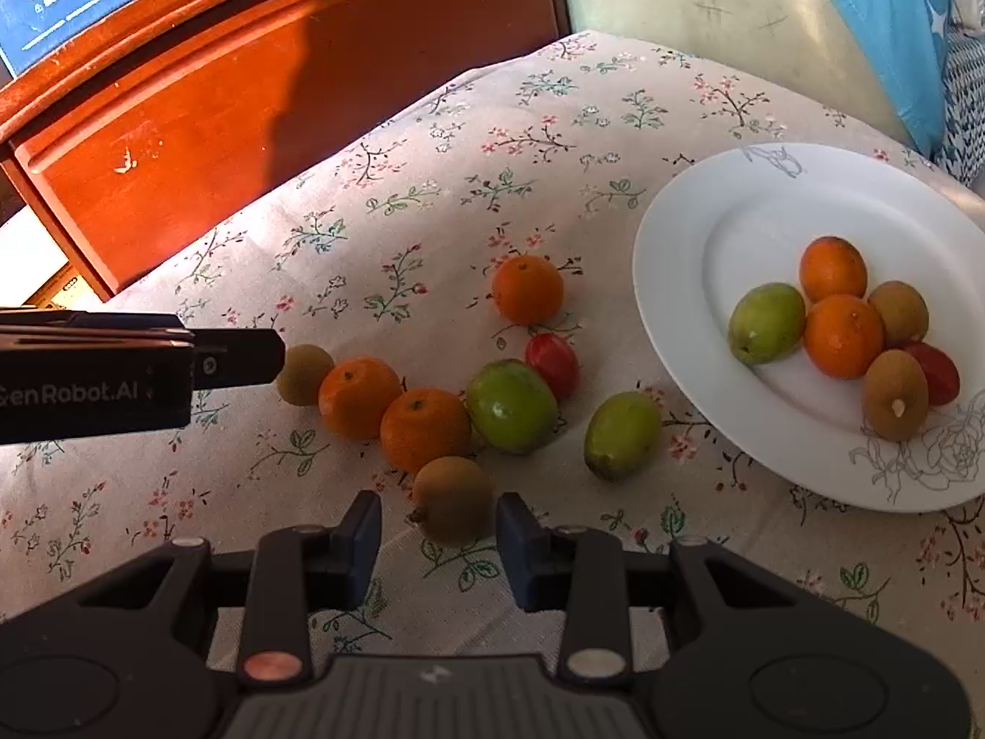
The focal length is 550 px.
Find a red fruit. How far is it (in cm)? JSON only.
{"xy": [552, 360], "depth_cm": 19.8}
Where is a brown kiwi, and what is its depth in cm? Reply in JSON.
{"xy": [453, 500], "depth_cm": 16.6}
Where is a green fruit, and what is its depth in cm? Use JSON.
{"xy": [509, 404], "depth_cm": 18.1}
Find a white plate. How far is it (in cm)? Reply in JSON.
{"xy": [677, 262], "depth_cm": 21.4}
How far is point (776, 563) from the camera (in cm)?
14.3
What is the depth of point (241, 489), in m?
0.22
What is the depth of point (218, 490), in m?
0.22
